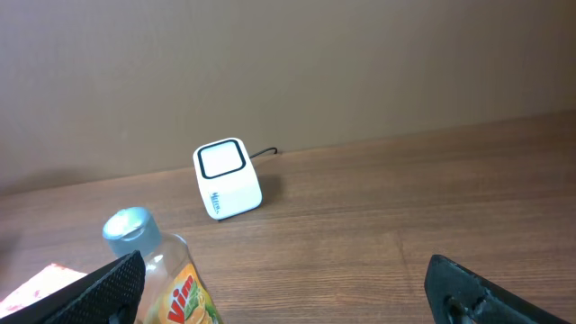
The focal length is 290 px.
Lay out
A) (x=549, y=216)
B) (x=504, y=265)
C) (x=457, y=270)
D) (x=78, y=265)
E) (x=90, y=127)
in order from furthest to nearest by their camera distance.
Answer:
(x=90, y=127) > (x=78, y=265) > (x=549, y=216) > (x=504, y=265) > (x=457, y=270)

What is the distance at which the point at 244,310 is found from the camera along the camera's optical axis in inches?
11.92

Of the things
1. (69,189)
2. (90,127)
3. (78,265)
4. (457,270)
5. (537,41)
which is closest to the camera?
(457,270)

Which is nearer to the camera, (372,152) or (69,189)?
(372,152)

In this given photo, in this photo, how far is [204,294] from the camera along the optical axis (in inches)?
9.43

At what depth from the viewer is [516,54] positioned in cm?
51.8

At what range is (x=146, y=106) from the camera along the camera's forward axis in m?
0.628

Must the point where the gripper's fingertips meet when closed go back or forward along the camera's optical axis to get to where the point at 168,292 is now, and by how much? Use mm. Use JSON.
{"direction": "forward", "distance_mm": 108}

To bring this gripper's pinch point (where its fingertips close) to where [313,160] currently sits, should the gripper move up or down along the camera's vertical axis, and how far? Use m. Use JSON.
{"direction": "up", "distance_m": 0.036}

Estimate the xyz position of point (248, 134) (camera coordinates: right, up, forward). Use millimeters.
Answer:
(-79, 58, 638)

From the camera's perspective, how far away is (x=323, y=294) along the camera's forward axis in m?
0.302

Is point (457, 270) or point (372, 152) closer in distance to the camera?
point (457, 270)

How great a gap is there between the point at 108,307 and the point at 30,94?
0.786 meters

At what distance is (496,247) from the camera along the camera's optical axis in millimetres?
312

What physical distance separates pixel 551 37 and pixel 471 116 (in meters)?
0.172

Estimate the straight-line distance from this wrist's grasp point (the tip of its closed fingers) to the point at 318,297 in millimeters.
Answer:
235

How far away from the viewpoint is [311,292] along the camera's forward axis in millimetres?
307

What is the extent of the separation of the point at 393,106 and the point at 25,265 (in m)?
0.693

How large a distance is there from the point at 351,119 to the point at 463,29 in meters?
0.246

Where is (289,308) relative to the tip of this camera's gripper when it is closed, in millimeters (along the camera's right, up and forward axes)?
(5, -115, 201)

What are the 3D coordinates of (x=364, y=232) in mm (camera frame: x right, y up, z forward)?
(101, -91, 373)

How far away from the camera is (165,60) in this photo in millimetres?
579

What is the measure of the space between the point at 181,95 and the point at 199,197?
222 mm

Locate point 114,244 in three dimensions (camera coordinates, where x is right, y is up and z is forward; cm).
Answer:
(-10.9, -5.3, 18.5)

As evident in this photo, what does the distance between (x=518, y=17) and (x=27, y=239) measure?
0.952 metres

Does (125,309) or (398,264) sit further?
(398,264)

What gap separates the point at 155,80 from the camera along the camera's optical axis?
59.9cm
